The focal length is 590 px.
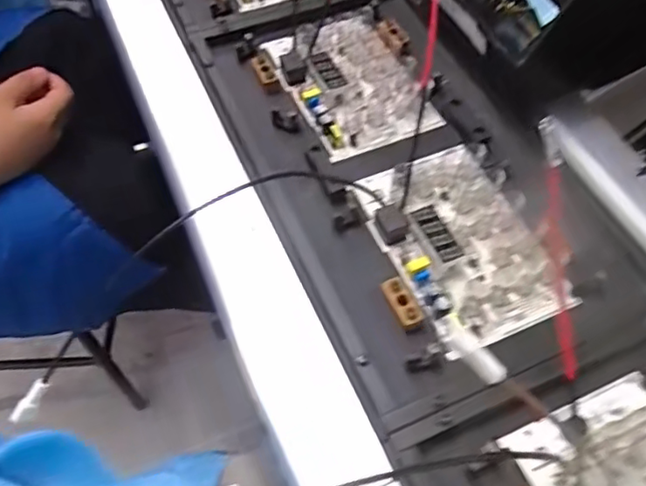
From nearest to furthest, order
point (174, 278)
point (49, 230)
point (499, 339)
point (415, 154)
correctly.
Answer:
point (499, 339), point (415, 154), point (49, 230), point (174, 278)

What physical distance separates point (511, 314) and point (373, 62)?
0.741 feet

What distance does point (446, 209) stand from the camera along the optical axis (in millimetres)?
386

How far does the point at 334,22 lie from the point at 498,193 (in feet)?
0.655

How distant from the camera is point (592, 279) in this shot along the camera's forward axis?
0.340 meters

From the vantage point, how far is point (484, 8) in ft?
1.684

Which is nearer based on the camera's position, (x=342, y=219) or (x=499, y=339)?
(x=499, y=339)

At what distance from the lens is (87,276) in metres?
0.648

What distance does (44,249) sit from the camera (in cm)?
59.8

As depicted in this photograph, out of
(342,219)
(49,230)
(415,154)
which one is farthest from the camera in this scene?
(49,230)

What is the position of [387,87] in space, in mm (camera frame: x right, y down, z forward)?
(49, -117, 443)

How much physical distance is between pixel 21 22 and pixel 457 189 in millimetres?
610

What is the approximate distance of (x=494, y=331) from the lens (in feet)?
1.107

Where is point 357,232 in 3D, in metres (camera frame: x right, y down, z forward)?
(0.022, -0.006, 0.378)

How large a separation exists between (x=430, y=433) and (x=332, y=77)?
27.4 centimetres

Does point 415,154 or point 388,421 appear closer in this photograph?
point 388,421

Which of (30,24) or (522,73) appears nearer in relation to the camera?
(522,73)

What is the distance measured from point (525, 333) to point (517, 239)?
0.061m

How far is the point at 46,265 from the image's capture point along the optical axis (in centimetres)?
61.1

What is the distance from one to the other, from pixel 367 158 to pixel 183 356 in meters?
0.852

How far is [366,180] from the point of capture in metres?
0.395

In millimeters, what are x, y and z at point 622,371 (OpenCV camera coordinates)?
(166, 71, 324)

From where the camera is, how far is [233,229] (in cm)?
80.2
